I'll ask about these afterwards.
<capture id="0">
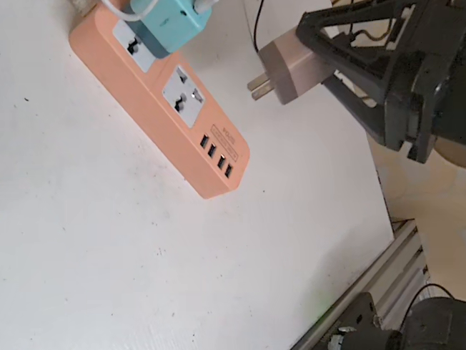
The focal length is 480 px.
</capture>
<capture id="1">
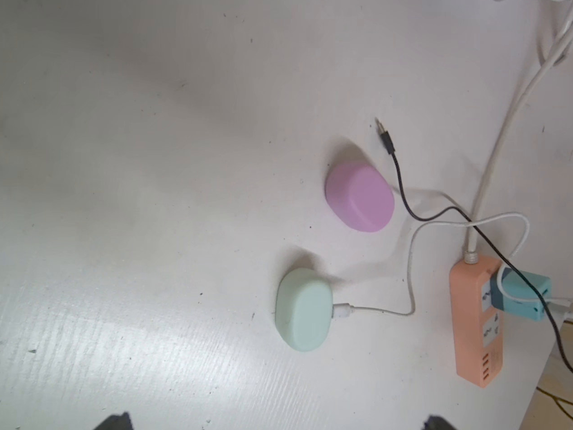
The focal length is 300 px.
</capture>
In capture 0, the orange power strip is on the left.
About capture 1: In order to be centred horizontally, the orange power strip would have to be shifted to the left.
